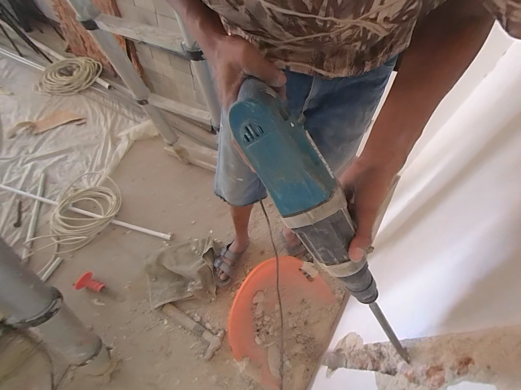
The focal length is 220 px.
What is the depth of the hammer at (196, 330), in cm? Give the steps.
Edge pixels: (165, 304), (212, 357)
Physical size across the view ≈ 28.1 cm
Size in the image = √((212 - 165)² + (357 - 304)²) = 71 px
Depth = focal length · physical size / size in the image = 220 · 28.1 / 71 = 87.1 cm
